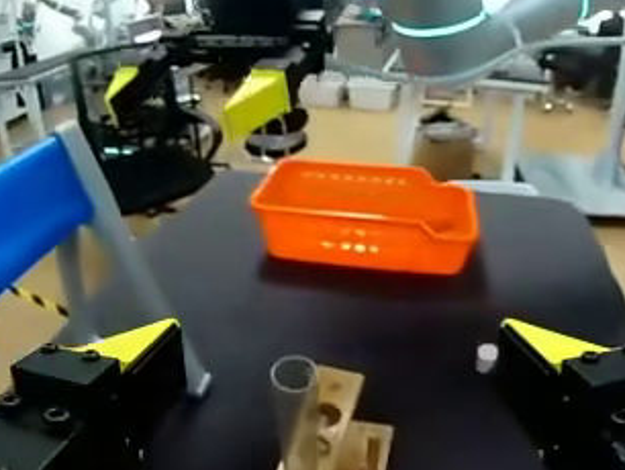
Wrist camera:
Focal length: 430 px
Looking at the surface at (521, 103) and the surface at (56, 101), the camera sits closer to the surface at (521, 103).
Looking at the surface at (180, 123) and the surface at (485, 323), the camera sits closer to the surface at (485, 323).
Looking at the surface at (268, 338) and the surface at (62, 29), the camera sits closer to the surface at (268, 338).
The 3D distance between the surface at (268, 338) and the surface at (56, 101) comes to 498 cm.
Relative to the camera, the surface at (45, 315) sits at a depth of 155 cm.
